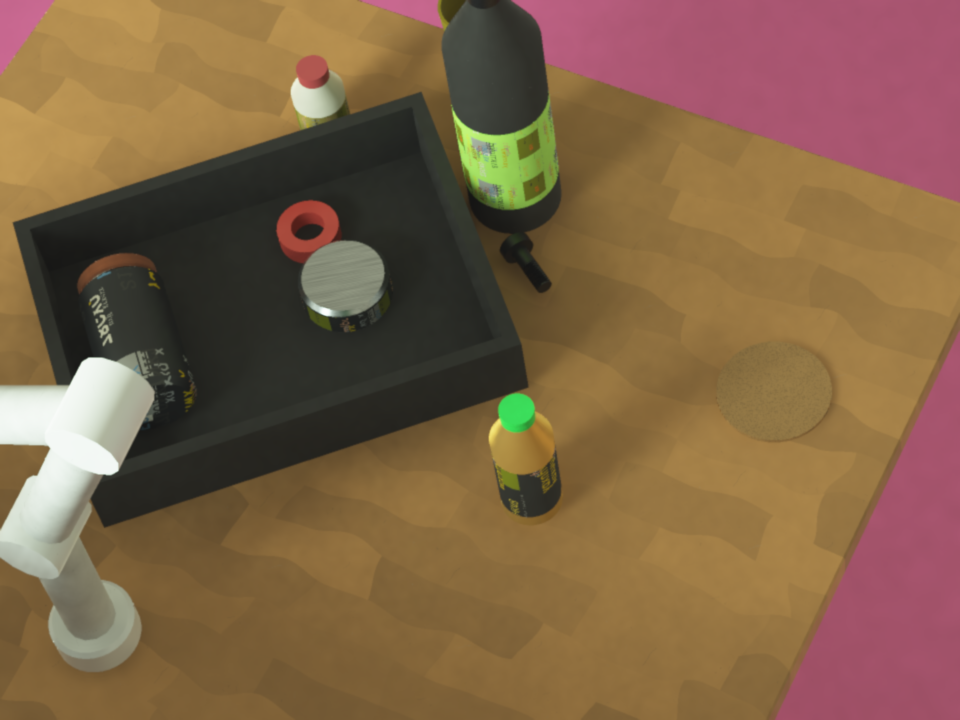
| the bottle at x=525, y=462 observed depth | 2.1 m |
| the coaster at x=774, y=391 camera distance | 2.3 m |
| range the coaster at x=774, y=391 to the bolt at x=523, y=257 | 0.3 m |
